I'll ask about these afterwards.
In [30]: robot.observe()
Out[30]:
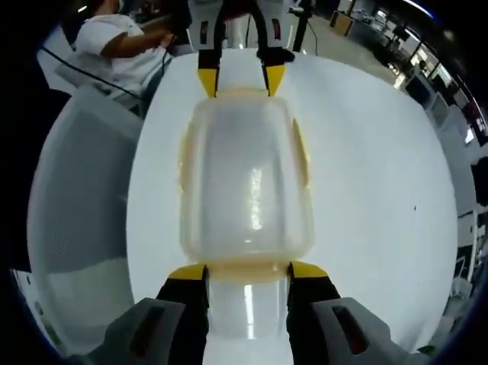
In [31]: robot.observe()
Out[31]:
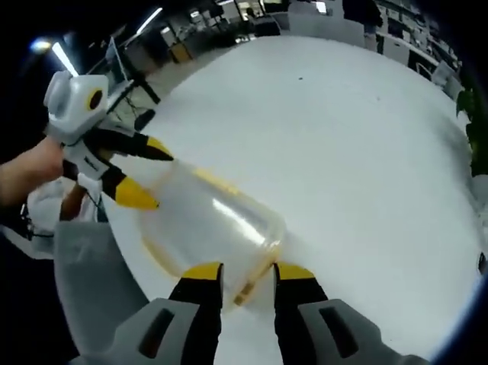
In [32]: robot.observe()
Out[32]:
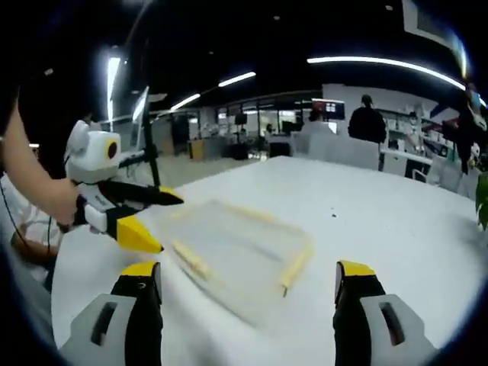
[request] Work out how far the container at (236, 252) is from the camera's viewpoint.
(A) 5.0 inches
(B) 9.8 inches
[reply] (B)
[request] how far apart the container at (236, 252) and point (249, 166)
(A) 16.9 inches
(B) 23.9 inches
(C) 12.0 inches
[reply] (B)
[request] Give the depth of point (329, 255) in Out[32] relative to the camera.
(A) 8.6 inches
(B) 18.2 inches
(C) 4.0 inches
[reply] (A)
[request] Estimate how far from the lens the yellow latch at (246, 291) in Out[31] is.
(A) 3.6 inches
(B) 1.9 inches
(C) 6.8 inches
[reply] (C)
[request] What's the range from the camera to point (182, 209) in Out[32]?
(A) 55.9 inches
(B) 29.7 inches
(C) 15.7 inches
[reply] (C)
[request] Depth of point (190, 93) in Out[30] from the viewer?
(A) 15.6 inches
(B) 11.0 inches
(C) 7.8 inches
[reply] (B)
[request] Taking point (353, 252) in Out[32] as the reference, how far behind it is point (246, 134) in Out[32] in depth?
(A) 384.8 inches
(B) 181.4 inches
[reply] (B)
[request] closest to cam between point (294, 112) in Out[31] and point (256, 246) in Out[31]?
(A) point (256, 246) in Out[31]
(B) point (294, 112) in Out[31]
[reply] (A)
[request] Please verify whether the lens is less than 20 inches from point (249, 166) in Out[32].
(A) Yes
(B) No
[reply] (B)
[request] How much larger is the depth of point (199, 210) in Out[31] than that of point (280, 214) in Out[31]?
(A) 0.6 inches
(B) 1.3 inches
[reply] (B)
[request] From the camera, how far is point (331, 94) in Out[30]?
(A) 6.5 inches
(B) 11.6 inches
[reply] (B)
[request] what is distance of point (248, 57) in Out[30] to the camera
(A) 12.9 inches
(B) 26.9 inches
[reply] (A)
